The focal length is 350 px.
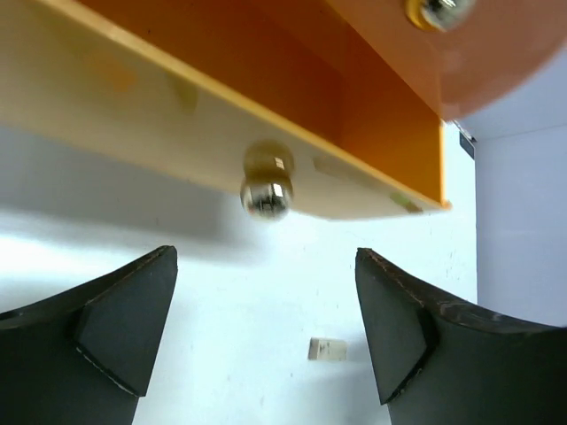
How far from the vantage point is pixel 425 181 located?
8.15 inches

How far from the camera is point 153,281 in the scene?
12.4 centimetres

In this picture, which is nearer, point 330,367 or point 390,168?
point 390,168

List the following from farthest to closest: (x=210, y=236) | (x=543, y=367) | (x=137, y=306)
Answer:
(x=210, y=236)
(x=137, y=306)
(x=543, y=367)

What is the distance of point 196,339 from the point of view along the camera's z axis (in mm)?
275

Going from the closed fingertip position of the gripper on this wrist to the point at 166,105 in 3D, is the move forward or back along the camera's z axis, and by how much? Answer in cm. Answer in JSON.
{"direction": "back", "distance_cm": 3.3}

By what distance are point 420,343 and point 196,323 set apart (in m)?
0.225

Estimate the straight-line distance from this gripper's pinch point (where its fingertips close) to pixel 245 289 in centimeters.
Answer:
17.3

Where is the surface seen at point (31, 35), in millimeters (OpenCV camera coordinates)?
(-63, -46, 88)

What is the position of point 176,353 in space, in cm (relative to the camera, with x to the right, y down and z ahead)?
(-7.6, 10.4, 26.2)

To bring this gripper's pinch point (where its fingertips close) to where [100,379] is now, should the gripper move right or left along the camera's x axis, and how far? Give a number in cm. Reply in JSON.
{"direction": "left", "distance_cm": 4.0}

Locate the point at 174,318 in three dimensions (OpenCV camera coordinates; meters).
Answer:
(-0.077, 0.078, 0.264)

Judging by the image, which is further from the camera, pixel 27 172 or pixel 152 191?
pixel 152 191

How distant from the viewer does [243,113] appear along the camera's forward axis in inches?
4.58

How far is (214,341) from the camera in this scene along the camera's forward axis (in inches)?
11.29

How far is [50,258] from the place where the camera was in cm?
20.9

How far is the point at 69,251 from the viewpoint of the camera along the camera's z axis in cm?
21.6

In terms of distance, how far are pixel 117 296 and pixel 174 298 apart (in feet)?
0.577

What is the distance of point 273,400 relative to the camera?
1.072ft

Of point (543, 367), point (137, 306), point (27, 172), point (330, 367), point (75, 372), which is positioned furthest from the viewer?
point (330, 367)

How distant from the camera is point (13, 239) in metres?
0.197

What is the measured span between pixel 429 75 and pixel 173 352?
24.5 centimetres

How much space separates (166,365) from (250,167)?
175 millimetres

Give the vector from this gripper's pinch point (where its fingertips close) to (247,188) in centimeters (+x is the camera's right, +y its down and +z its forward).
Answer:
(-0.8, -3.0, 1.6)

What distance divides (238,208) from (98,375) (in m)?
0.233

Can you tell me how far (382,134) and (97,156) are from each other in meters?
0.192

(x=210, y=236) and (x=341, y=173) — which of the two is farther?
(x=210, y=236)
